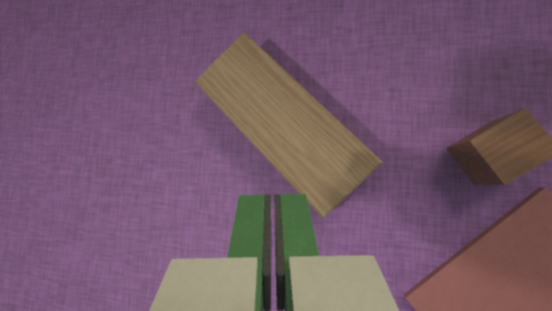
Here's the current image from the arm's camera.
Question: remaining gripper advance to the block at x=503, y=149? In cm, please. Answer in JSON.
Answer: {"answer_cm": 5}

Question: Need to know: does aligning with the block at x=503, y=149 require a leftward move of the jaws? Answer in JSON.
Answer: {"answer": false}

Question: does the gripper's pointing line pass within 2.5cm of the block at x=287, y=125
Answer in JSON.
Answer: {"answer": true}

Question: From the wrist camera view, how far is the spot at x=35, y=89 from the fingertips? In cm, please. Answer in JSON.
Answer: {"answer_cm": 27}

Question: The block at x=287, y=125 — how far ahead of the fingertips along the approach axis? In cm, please. Answer in JSON.
Answer: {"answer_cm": 8}

Question: Report fingertip-to-spot at x=211, y=4 range. In cm, please. Answer in JSON.
Answer: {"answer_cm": 20}

Question: Which way should I jog the tool to line it up with the spot at x=153, y=211, left or right? Answer in JSON.
Answer: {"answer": "left"}

